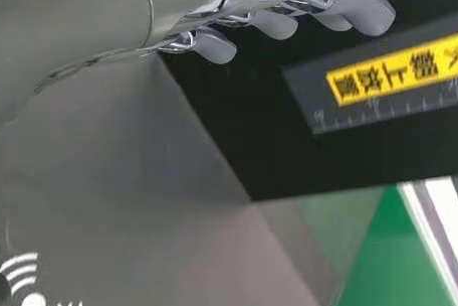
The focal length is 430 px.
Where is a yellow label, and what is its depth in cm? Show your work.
Pixel: (453, 57)
Edges: (405, 49), (415, 86)
Size in pixels = sqrt((415 - 405)^2 + (86 - 49)^2) = 38 px
Physical size ≈ 2.2 cm
Depth = focal length * physical size / size in pixels = 430 * 2.2 / 38 = 24.9 cm
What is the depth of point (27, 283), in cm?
22.2
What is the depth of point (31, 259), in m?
0.226
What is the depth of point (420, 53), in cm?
23.5
